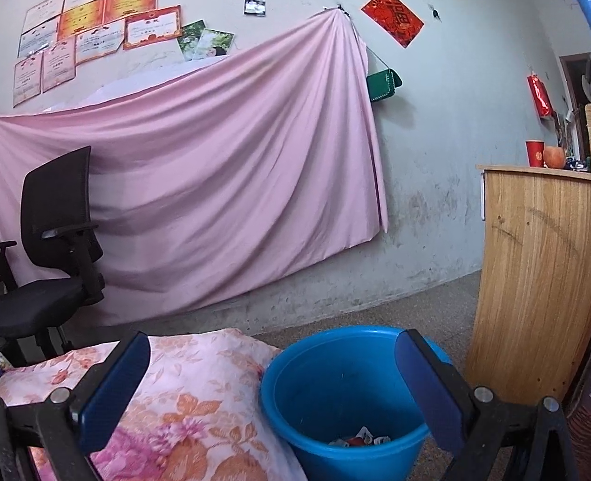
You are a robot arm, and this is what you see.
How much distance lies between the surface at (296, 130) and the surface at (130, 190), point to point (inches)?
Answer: The segment joining the surface at (296, 130) and the surface at (130, 190) has a length of 28.8in.
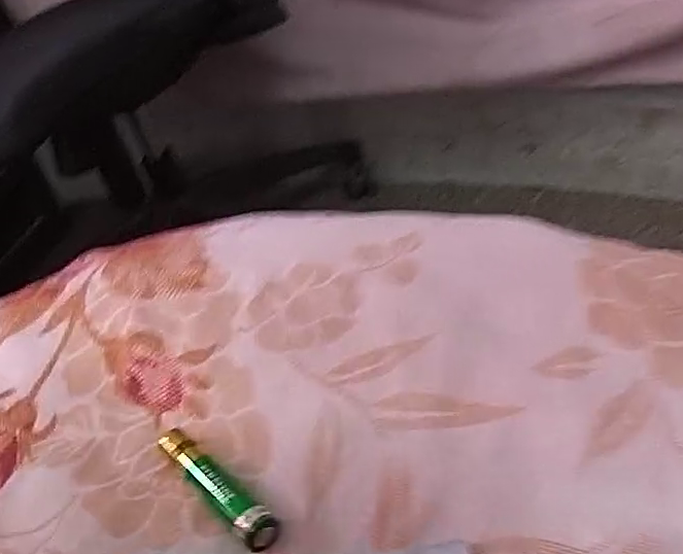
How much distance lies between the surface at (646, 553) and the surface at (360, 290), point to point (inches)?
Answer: The segment joining the surface at (646, 553) and the surface at (360, 290) has a length of 4.3in.
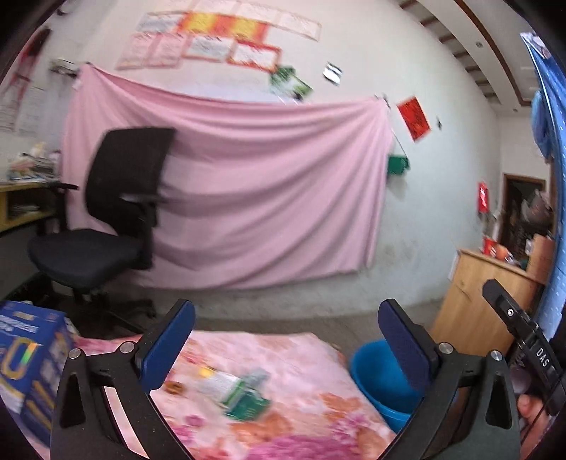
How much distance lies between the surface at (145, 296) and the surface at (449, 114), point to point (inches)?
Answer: The segment joining the surface at (145, 296) and the surface at (449, 114) has a length of 116.8in.
